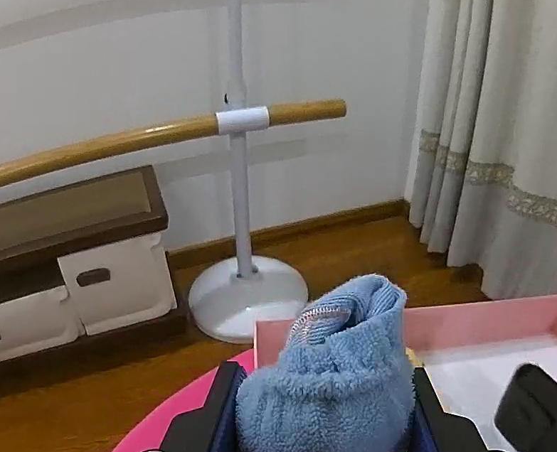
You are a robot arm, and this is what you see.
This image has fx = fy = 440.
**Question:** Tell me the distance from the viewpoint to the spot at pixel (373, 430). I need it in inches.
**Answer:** About 3.2 inches.

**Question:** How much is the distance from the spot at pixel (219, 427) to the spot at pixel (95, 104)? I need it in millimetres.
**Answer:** My estimate is 1267 millimetres.

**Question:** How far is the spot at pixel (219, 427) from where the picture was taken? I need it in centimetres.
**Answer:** About 8.3 centimetres from the camera.

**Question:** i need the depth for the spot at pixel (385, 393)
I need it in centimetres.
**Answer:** Roughly 8.5 centimetres.

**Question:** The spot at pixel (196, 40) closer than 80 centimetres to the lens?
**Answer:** No.

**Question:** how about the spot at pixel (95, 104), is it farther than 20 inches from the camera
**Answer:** Yes.

